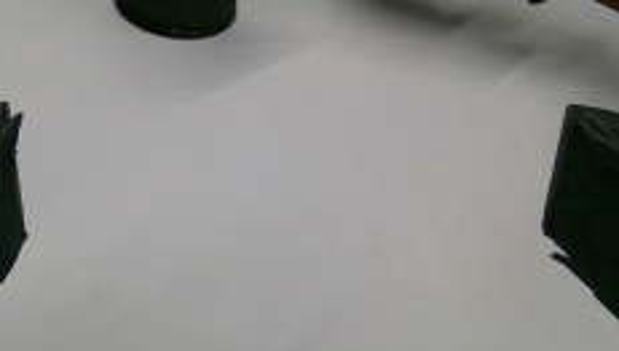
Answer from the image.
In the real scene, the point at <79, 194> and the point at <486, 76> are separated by 12 inches, point to point.
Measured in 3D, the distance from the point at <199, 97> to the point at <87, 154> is 3 inches.
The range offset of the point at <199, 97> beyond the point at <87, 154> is 2 inches.
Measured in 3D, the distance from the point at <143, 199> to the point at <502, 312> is 7 inches.
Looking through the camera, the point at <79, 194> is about 10 inches away.
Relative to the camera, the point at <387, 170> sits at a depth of 13 inches.
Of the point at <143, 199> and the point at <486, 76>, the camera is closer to the point at <143, 199>.
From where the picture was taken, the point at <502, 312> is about 11 inches away.
